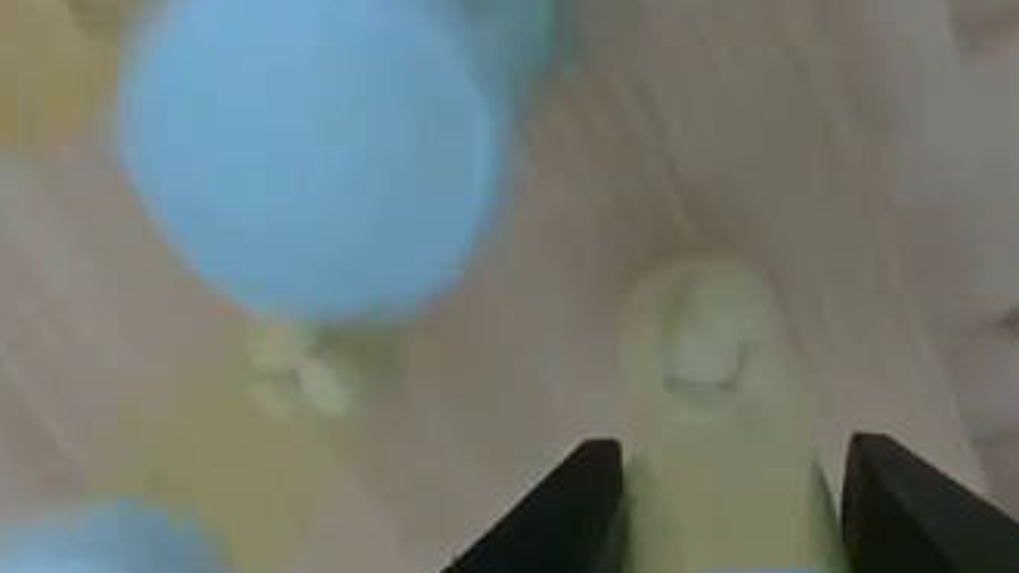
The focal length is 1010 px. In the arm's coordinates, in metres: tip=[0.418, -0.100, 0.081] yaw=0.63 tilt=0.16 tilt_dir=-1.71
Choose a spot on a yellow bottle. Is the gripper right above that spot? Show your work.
Yellow bottle: pixel (713, 447)
Going straight down, the gripper lands at: (727, 476)
Gap right in the picture ≈ -0.002 m
Gap up in the picture ≈ 0.009 m
Picture right, in the arm's axes = (cos(yaw), sin(yaw)) = (cos(0.63), sin(0.63)) = (0.808, 0.589)
Picture up, in the arm's axes = (-sin(yaw), cos(yaw)) = (-0.589, 0.808)
Move = gap right × picture right + gap up × picture up = -0.002 × (0.808, 0.589) + 0.009 × (-0.589, 0.808) = (-0.007, 0.006) m
New position = tip + move = (0.418, -0.100) + (-0.007, 0.006) = (0.411, -0.094) m
Length of the move = √((-0.007)² + 0.006²) = 0.009 m
Lined up (within 0.02 m)? 0.009 < 0.02, so yes
